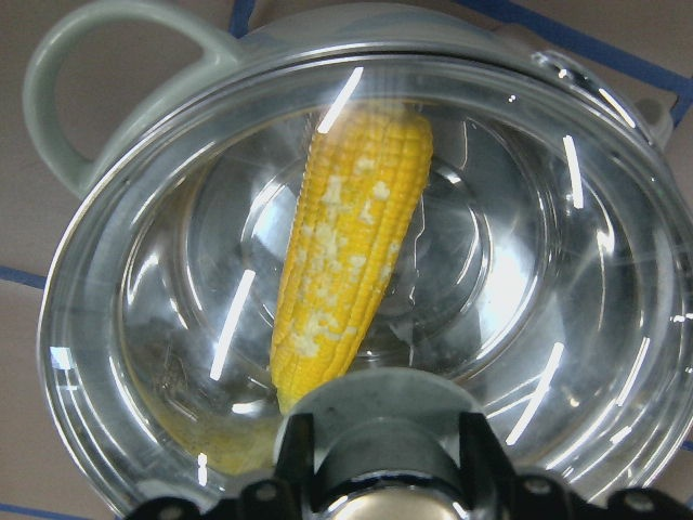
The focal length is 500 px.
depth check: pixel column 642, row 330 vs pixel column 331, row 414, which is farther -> pixel column 642, row 330
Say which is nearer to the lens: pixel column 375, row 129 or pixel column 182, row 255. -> pixel column 375, row 129
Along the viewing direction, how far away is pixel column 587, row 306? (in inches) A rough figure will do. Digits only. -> 9
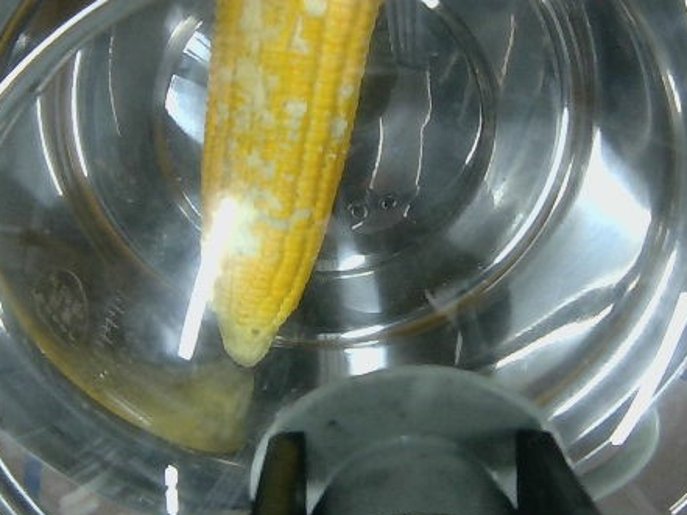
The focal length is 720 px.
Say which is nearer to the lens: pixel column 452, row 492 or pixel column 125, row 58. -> pixel column 452, row 492
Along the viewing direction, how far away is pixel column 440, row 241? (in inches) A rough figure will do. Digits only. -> 12
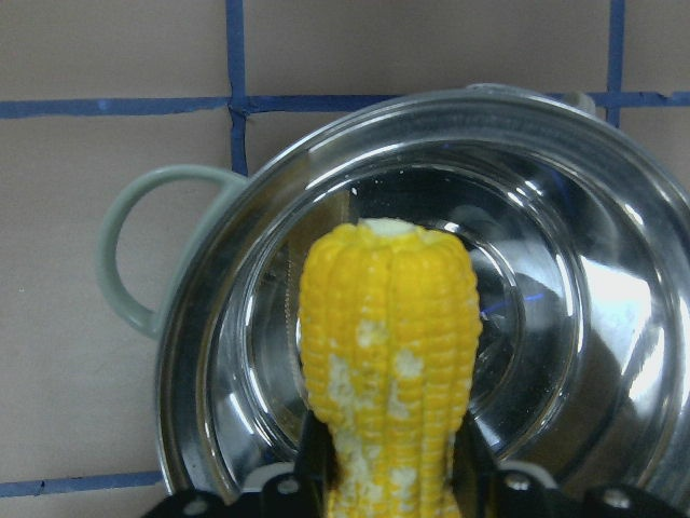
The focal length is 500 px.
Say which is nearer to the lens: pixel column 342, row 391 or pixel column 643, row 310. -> pixel column 342, row 391
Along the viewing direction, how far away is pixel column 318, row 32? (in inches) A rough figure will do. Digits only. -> 11
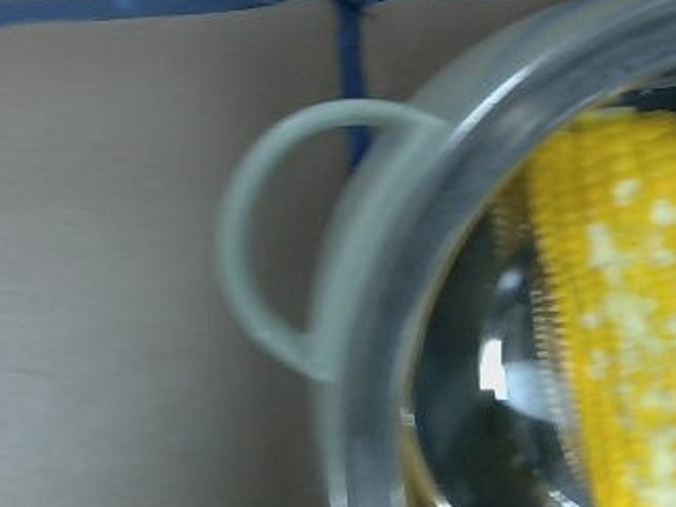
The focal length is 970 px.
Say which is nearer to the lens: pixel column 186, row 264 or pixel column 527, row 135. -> pixel column 527, row 135
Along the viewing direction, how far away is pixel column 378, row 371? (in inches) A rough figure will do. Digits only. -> 10
